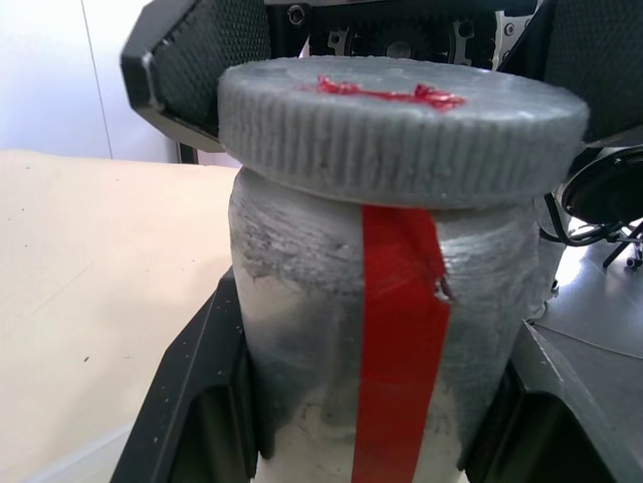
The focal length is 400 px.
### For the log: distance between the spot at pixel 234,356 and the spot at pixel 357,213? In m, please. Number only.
0.028

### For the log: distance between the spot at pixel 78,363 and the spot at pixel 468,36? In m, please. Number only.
0.291

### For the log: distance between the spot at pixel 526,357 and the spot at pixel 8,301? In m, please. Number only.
0.390

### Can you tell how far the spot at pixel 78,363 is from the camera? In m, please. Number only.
0.264

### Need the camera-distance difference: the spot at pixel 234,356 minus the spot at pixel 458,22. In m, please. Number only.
-0.044

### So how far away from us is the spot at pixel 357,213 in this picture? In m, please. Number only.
0.055

